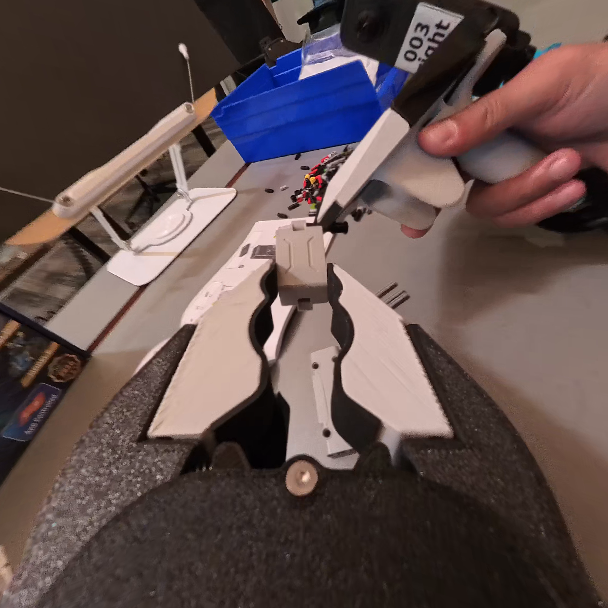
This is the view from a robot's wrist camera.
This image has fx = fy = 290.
Which lies at the greater depth: point column 407, row 247 or point column 163, row 365? Answer: In this photo, of point column 407, row 247 and point column 163, row 365, the more distant one is point column 407, row 247.
Could you work out the distance between point column 335, row 8 and point column 163, row 365? Answer: The Euclidean distance from point column 335, row 8 to point column 163, row 365 measures 191.0 cm.
Give me the range from the camera to point column 335, row 8. Answer: The range from the camera to point column 335, row 8 is 131.6 cm.
Find the distance between point column 500, row 607 and the camera. Answer: The z-distance from the camera to point column 500, row 607 is 4.0 cm.
Can you estimate how far point column 349, row 176 is from point column 500, row 607? Answer: Measured in 3D, the distance from point column 500, row 607 to point column 349, row 176 is 14.5 cm.
Determine whether point column 153, row 188 is located at a distance greater than 150 cm from the camera. True or false? Answer: True
Quick one: depth of point column 349, row 176? Answer: Along the camera's viewing axis, point column 349, row 176 is 14.0 cm out.
Find the distance between point column 356, row 337 and the camera. Answer: The camera depth at point column 356, row 337 is 8.9 cm.
